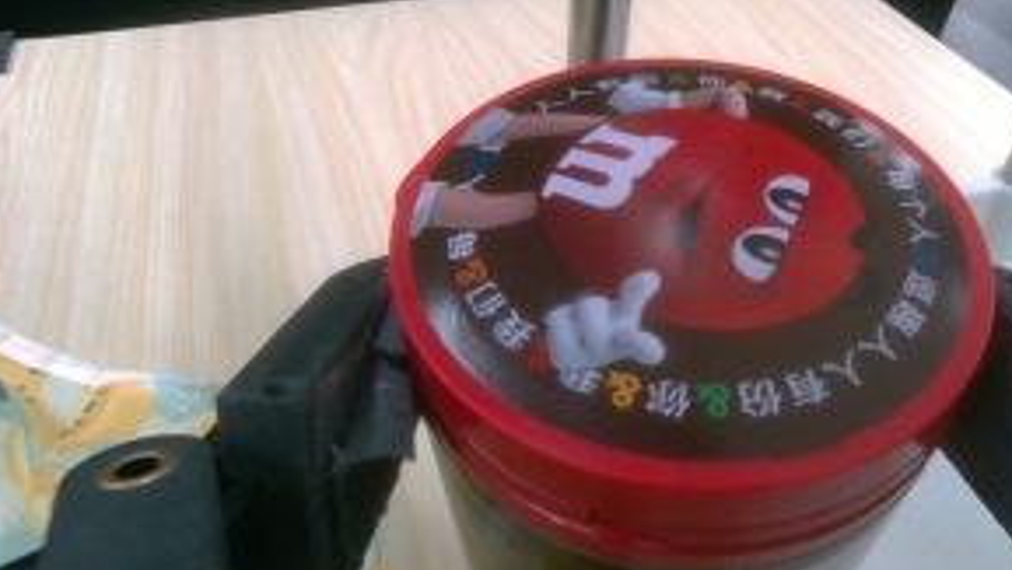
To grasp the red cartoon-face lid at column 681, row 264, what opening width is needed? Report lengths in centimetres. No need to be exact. Roughly 3 centimetres
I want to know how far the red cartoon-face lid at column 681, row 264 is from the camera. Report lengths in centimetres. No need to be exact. Roughly 8 centimetres
